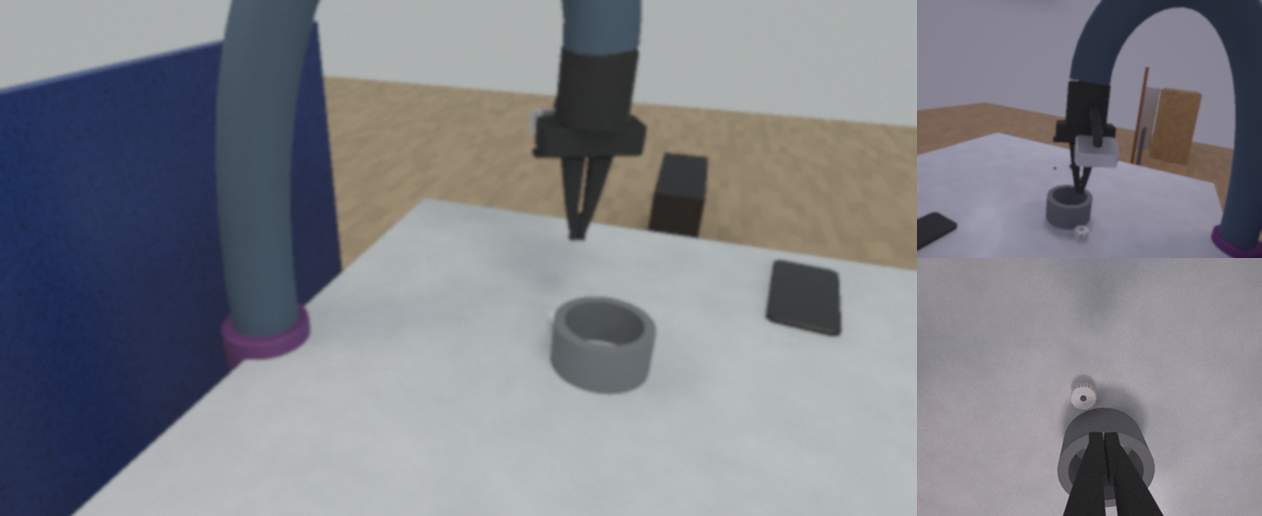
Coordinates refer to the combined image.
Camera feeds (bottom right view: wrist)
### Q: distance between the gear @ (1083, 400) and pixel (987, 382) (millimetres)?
108 mm

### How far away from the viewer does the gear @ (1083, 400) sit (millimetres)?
197 mm

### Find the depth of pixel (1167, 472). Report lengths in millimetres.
247 mm

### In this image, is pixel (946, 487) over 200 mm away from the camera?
yes

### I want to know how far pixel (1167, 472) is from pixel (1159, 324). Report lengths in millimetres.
192 mm

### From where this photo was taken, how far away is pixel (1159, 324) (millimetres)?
180 mm

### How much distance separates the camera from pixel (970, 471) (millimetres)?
248 mm

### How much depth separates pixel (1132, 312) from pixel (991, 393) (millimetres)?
31 mm

